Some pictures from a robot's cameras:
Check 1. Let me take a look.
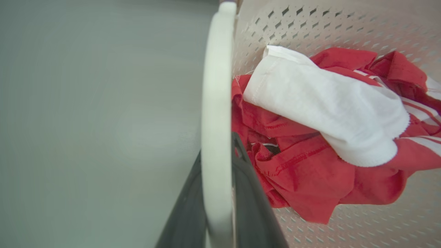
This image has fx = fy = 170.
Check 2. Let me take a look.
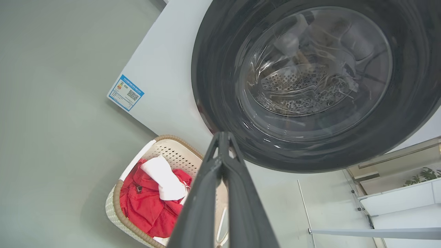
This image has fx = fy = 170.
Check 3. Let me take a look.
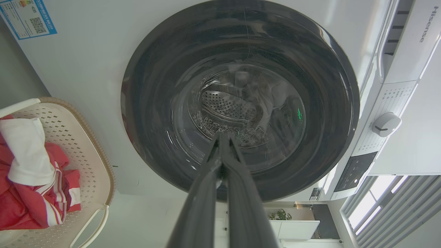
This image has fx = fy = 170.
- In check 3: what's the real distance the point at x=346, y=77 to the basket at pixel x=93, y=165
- That's roughly 55.3 centimetres.
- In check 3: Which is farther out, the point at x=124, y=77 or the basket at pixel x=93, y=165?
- The basket at pixel x=93, y=165 is further.
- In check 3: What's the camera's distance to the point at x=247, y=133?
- 43.3 centimetres or so.
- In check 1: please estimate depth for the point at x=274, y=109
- Depth: 14.8 centimetres.
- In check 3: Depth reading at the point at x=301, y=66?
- 28.1 centimetres or so.
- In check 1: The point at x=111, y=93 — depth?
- 24.3 centimetres from the camera.
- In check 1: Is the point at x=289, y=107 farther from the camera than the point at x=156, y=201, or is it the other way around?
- My answer is the point at x=156, y=201.
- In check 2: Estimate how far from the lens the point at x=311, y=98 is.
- Somewhere near 40.4 centimetres.
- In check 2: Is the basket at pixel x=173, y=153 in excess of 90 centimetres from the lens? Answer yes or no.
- no
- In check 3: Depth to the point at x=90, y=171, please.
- It's roughly 41.2 centimetres from the lens.
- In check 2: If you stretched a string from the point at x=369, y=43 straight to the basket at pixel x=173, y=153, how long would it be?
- Estimated: 49.5 centimetres.
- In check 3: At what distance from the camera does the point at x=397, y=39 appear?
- Somewhere near 26.4 centimetres.
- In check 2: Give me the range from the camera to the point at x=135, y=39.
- Roughly 69.5 centimetres from the viewpoint.
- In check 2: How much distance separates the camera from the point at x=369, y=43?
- Looks like 28.0 centimetres.
